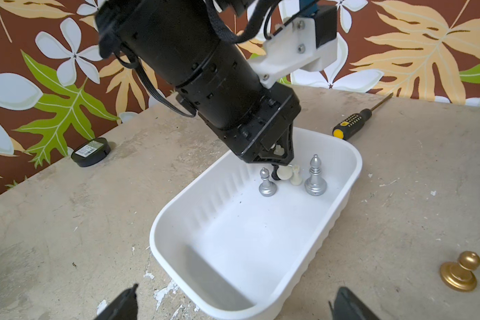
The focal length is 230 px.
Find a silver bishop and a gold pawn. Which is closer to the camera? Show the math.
Silver bishop: at (315, 178), depth ≈ 31.1 cm
Gold pawn: at (460, 272), depth ≈ 20.7 cm
Compare the depths: 20.7 < 31.1
Answer: gold pawn
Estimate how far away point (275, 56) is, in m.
0.207
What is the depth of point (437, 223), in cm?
26.0
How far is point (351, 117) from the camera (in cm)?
39.8
